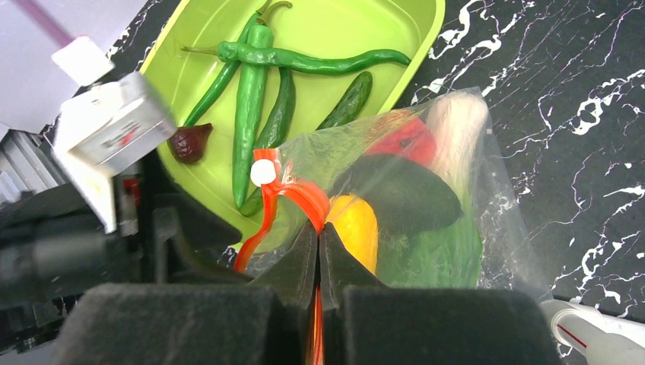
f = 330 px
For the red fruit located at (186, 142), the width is 46 mm.
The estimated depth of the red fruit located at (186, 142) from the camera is 415 mm.
